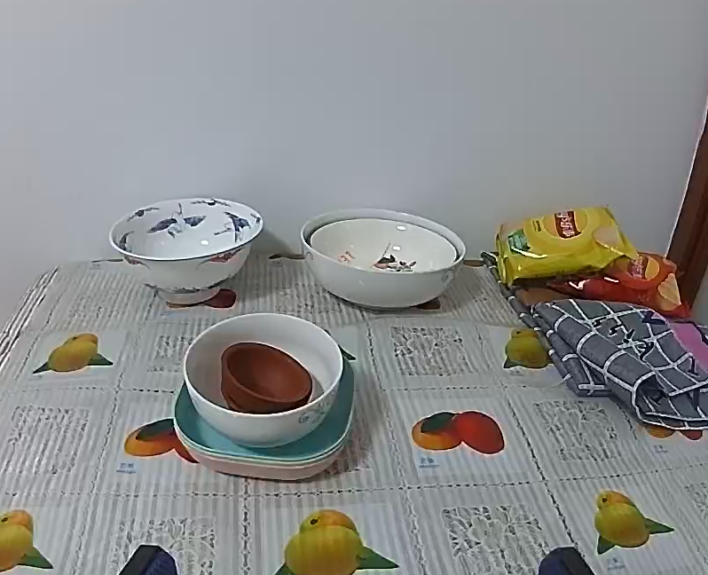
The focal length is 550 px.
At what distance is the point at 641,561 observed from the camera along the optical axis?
33.9 cm

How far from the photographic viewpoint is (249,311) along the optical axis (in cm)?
60.6

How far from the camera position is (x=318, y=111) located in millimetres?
674

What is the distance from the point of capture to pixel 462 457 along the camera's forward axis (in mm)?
434

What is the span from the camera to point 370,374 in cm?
52.0

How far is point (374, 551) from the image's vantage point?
0.343m

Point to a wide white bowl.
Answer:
(381, 259)

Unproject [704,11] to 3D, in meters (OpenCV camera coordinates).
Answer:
(0.522, -0.466, 0.641)

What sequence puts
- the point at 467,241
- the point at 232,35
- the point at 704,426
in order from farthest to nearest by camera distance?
the point at 467,241, the point at 232,35, the point at 704,426

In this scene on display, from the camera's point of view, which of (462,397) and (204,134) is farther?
(204,134)

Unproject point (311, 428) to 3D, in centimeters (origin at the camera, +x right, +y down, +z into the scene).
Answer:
(-3.1, 10.2, 39.0)

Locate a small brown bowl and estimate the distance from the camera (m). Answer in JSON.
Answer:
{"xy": [267, 373], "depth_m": 0.427}

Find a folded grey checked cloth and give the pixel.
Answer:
(651, 360)

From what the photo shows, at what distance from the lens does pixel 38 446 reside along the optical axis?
0.397 metres

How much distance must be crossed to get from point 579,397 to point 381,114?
1.380 ft

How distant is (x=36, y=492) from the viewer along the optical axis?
1.163 feet

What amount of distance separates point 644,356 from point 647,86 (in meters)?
0.428

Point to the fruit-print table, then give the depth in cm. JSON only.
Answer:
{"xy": [457, 483], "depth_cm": 40.5}

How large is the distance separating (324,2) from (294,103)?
13.8 cm

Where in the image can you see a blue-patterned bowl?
[186,246]

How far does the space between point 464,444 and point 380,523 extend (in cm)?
11.7

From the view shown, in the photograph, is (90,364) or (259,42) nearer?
(90,364)
